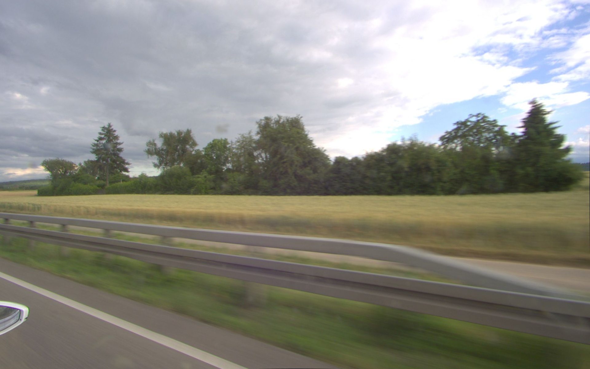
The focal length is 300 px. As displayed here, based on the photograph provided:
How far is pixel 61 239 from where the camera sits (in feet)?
21.9

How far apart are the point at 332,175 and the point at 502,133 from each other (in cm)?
2687

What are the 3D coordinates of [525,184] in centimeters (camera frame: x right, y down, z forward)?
(2216, -56, 2904)

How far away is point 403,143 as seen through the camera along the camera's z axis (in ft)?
113

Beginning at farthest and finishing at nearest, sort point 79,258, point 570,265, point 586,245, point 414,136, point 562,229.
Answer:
point 414,136 → point 562,229 → point 586,245 → point 570,265 → point 79,258

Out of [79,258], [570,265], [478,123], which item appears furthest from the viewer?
[478,123]

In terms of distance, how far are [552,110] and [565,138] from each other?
3568mm

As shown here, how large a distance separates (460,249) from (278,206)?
12547 mm

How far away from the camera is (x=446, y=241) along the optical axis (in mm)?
11234

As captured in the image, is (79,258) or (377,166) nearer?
(79,258)

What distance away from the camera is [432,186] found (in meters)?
31.2

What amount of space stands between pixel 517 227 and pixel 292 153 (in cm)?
3480

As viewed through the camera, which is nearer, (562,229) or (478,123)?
(562,229)

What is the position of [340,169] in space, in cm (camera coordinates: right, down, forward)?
(573, -248, 3811)

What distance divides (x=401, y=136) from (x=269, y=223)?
2421cm

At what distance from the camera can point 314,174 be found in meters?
40.6

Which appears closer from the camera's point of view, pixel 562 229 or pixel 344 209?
pixel 562 229

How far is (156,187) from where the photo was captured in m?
59.0

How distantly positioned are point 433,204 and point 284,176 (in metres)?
26.0

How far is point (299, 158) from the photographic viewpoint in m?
41.4

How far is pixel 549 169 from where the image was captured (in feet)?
90.8

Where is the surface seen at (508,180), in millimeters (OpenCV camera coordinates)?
(21290, -910, 30160)

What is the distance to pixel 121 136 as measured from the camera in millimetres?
68614
